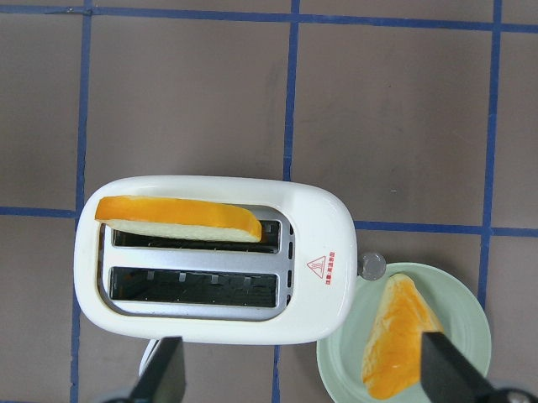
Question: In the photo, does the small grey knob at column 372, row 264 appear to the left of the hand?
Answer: nope

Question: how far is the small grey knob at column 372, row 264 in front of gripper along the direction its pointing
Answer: The small grey knob at column 372, row 264: 16.4 cm.

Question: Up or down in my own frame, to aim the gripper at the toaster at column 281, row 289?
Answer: Move down.

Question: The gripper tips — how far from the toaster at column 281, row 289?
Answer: Around 14.3 cm to the toaster at column 281, row 289.

